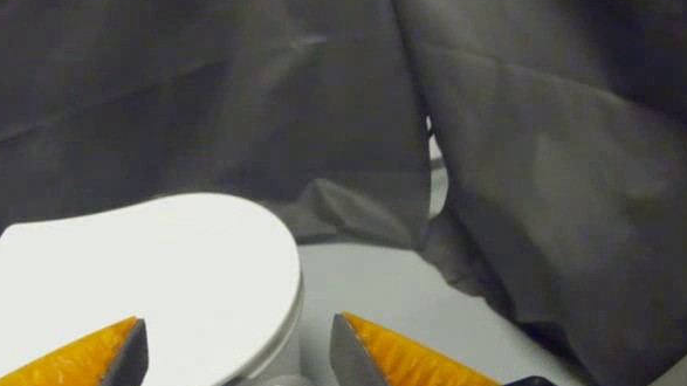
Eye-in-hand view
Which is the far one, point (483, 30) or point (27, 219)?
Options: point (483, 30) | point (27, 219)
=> point (27, 219)
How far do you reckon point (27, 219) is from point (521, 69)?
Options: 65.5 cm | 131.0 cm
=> 131.0 cm
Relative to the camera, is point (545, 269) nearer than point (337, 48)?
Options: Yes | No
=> Yes
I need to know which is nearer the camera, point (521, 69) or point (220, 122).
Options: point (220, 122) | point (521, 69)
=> point (521, 69)
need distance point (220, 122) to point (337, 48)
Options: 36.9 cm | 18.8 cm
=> 36.9 cm
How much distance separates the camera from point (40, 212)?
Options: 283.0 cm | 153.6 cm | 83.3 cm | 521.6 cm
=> 83.3 cm
